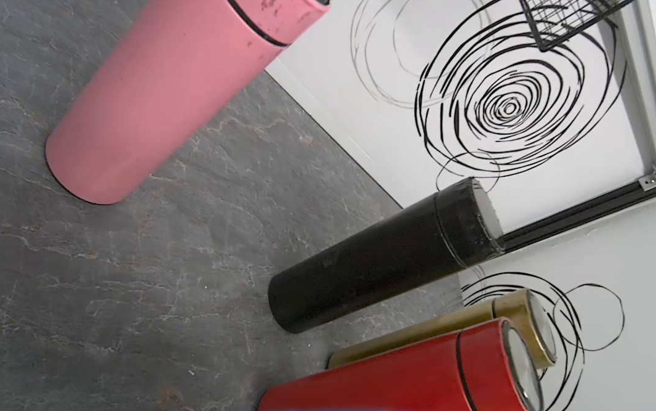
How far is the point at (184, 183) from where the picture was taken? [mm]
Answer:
392 mm from the camera.
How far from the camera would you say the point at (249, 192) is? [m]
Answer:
It's roughly 0.462 m from the lens.
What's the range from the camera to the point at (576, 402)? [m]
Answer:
Depth: 0.700 m.
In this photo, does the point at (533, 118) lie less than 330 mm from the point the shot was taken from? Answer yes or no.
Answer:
no
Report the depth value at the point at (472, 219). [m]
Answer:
That's 0.308 m.
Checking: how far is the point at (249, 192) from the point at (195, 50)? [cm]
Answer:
Around 24.8 cm.
